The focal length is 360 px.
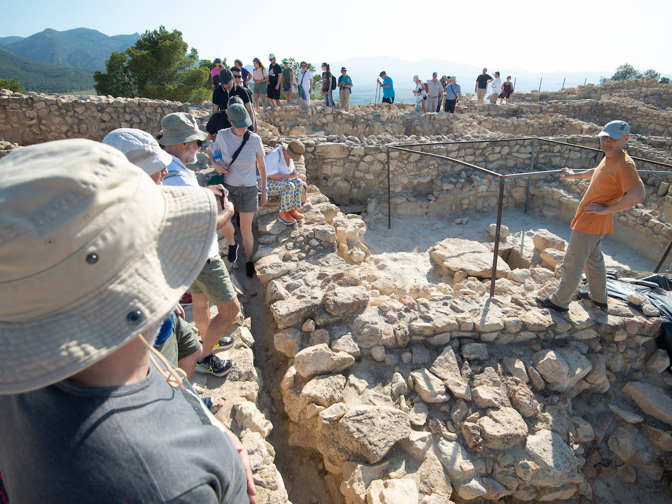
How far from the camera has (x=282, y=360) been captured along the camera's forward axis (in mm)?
3542

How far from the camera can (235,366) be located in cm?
318

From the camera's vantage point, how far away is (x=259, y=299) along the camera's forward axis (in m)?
4.26

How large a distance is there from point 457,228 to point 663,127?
12.3 m

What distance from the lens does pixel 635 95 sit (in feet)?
58.9

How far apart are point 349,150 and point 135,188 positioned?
698 centimetres

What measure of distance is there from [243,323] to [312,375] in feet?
3.45

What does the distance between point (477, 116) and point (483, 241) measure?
8.02 metres

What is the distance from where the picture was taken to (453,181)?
8.12m

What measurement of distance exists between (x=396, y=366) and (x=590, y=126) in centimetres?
1159

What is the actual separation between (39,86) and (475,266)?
88.2 meters

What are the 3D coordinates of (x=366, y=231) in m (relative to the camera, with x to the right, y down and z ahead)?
(0.64, -0.42, 7.28)

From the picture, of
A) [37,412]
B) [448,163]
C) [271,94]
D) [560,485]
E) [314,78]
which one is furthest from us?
[314,78]

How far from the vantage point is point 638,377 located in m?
3.76

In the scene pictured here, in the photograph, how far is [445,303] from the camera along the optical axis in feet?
12.7

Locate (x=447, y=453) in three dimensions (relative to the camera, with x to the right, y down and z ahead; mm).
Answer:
(875, 1569, 2767)

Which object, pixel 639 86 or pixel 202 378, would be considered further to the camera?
pixel 639 86

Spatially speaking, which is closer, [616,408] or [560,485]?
[560,485]

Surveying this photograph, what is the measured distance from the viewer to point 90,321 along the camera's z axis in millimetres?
917

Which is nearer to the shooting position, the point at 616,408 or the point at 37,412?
the point at 37,412

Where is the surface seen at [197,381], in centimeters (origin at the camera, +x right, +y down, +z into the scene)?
(-114, 107, 302)

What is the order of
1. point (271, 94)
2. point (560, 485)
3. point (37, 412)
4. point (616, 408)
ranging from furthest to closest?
point (271, 94), point (616, 408), point (560, 485), point (37, 412)

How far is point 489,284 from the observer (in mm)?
5068
